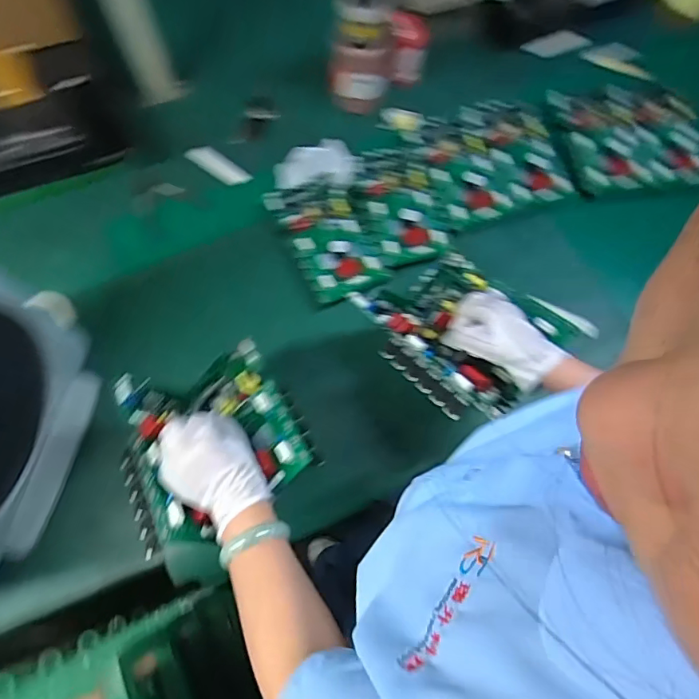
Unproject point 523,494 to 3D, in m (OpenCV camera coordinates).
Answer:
(0.108, 0.090, 0.303)

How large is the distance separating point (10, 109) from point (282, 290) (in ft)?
1.921

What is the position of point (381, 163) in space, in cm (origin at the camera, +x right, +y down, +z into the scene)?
(5.6, -33.0, 86.6)

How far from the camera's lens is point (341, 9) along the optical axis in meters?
0.762

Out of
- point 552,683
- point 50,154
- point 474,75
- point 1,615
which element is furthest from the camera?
point 474,75

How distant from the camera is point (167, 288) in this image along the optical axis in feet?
2.790

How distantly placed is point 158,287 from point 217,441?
43.6 centimetres

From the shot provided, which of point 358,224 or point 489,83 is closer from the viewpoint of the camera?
point 358,224

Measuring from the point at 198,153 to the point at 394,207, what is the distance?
1.217 ft

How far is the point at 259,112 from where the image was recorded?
2.999 ft

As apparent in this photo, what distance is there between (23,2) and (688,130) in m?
1.348

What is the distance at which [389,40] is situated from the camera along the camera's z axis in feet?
2.805

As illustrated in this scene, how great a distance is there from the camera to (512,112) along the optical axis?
92.6 cm

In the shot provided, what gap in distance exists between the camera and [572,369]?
52.6 centimetres

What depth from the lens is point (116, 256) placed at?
33.29 inches

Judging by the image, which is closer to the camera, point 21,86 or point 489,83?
point 21,86

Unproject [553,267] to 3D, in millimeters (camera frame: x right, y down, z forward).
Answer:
(357, -143, 853)

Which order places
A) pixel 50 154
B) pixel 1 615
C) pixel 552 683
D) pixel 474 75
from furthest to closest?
pixel 474 75 > pixel 50 154 > pixel 1 615 > pixel 552 683

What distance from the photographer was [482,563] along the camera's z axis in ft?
0.895

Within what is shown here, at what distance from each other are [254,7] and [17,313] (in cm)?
93.4

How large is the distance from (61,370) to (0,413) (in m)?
0.133

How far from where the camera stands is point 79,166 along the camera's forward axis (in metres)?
0.821

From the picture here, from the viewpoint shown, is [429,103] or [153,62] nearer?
[153,62]
